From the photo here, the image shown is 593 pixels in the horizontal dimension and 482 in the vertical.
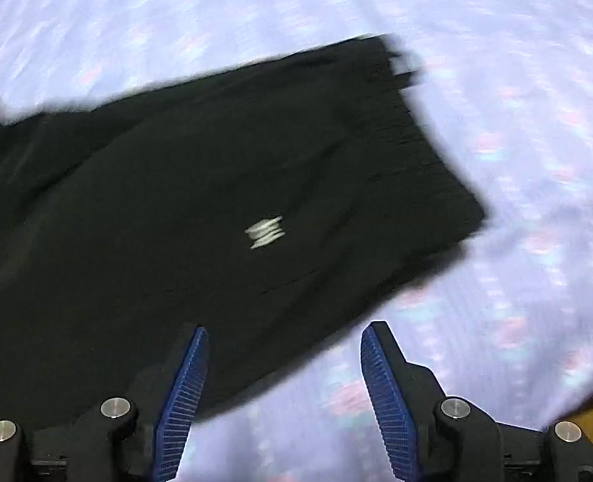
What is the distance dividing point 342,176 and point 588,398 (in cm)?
22.1

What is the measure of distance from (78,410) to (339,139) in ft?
0.74

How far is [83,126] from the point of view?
265mm

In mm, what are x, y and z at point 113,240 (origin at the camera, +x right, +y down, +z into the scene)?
(-109, 0, 221)

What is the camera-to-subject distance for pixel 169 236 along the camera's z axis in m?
0.22

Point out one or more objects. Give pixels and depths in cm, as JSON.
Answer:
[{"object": "lavender patterned bedsheet", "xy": [569, 140], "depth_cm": 26.4}]

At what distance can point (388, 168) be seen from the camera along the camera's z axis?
0.24 m

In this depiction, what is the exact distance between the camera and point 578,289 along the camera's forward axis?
0.22m

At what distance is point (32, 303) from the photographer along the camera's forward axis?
205 millimetres

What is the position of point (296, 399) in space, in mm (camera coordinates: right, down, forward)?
(1, 81, 193)

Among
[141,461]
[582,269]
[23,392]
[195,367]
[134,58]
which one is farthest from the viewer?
[134,58]

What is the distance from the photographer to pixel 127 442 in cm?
6.9

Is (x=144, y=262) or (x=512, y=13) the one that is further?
(x=512, y=13)

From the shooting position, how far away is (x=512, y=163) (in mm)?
258

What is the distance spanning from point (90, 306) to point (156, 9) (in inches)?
13.02

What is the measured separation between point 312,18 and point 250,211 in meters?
0.23

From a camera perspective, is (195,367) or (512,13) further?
(512,13)

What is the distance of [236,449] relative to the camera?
18.2 centimetres
